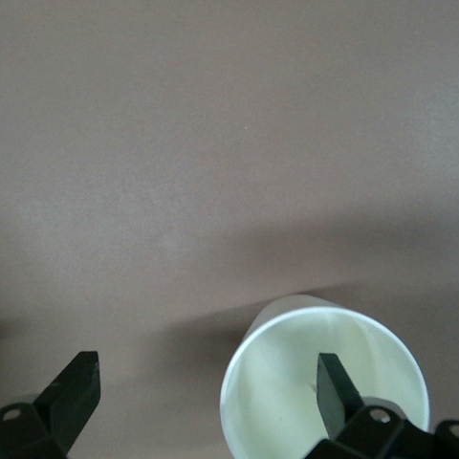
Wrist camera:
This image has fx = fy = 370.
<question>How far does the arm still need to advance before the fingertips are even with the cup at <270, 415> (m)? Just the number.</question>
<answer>0.019</answer>
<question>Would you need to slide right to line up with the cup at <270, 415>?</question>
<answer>Yes.</answer>
